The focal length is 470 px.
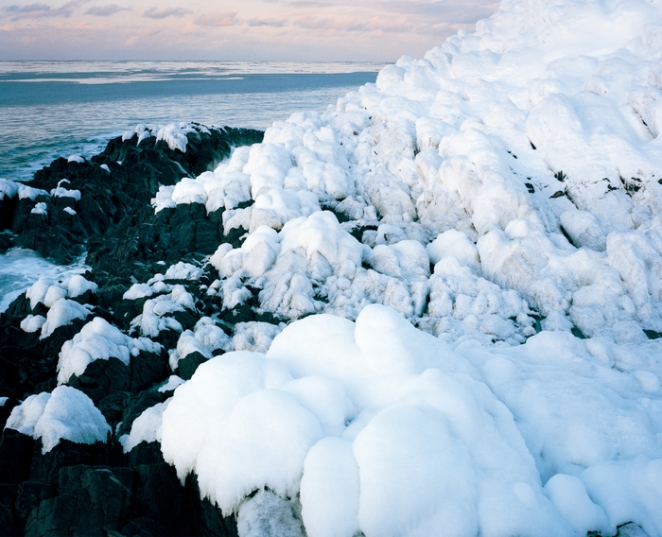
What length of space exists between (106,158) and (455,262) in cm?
2448

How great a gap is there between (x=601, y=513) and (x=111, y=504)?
5.97 metres

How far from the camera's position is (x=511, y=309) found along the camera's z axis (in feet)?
42.0

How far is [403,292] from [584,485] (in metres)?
7.67

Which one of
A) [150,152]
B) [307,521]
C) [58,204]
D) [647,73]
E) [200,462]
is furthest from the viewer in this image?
[150,152]

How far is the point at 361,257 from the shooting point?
14930mm

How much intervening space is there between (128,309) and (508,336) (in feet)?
34.7

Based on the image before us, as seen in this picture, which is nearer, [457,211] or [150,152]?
[457,211]

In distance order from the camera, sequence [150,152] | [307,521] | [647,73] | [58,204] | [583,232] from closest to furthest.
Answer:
[307,521] < [583,232] < [647,73] < [58,204] < [150,152]

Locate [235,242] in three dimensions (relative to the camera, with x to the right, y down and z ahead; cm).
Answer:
(-337, -92, 1662)

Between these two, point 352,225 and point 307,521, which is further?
point 352,225

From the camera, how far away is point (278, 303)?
13555 mm

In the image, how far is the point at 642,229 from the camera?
14539 millimetres

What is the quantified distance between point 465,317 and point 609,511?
7.01 metres

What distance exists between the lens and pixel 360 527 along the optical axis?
5055 mm

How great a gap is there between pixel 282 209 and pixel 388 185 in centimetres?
467

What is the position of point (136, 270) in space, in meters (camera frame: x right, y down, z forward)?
(-6.57, 0.08, 15.88)

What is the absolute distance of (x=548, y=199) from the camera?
16.6 metres

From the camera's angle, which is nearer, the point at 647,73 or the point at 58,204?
the point at 647,73

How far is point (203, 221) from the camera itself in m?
18.2

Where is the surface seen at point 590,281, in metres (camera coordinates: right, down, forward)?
(7.27, 0.36, 13.15)

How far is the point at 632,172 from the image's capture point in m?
15.8

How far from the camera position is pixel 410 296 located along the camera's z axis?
13422mm
